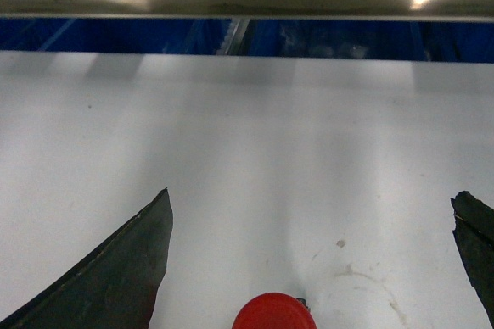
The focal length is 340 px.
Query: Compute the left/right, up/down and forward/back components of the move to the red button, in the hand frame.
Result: left: 11 millimetres / down: 68 millimetres / forward: 11 millimetres
